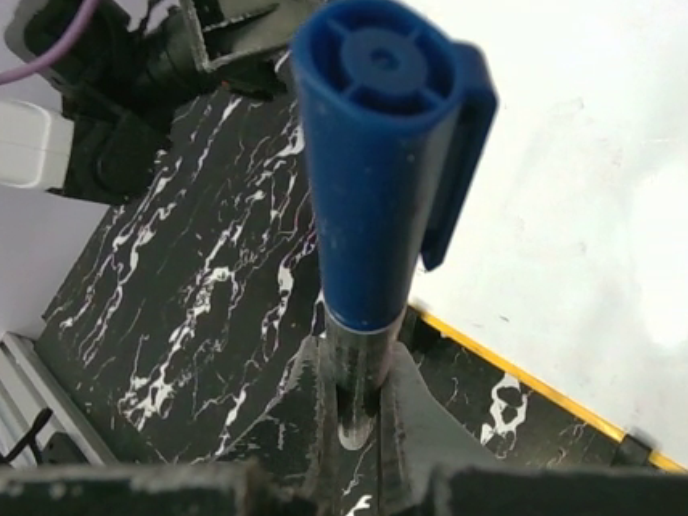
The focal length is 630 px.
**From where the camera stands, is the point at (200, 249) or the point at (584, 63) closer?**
the point at (584, 63)

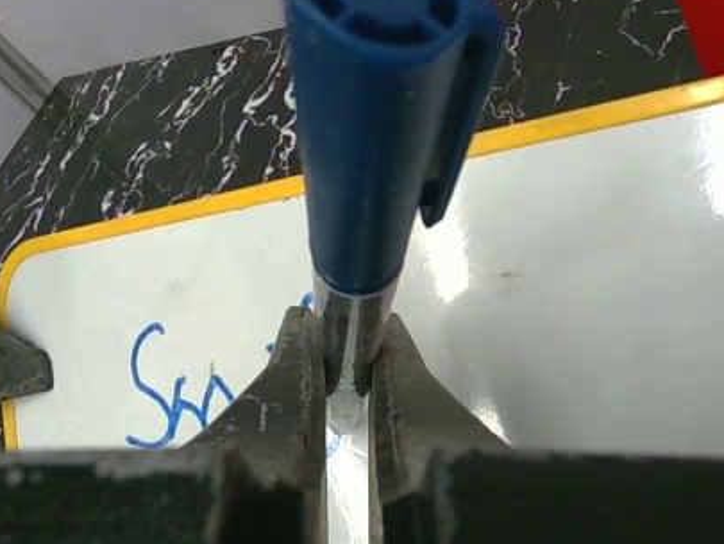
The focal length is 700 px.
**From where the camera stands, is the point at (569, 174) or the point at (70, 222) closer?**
the point at (569, 174)

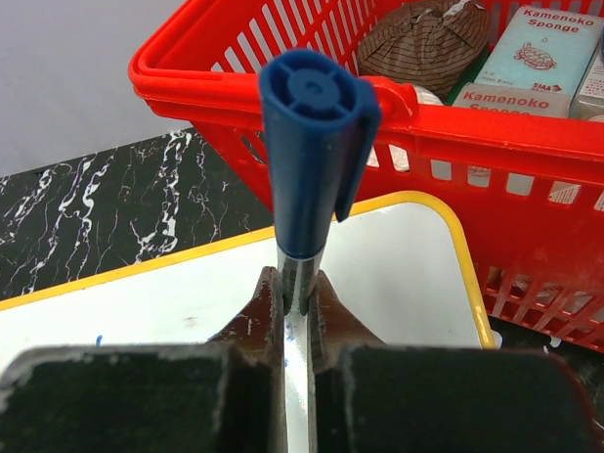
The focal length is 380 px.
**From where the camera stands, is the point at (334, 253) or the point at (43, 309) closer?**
the point at (334, 253)

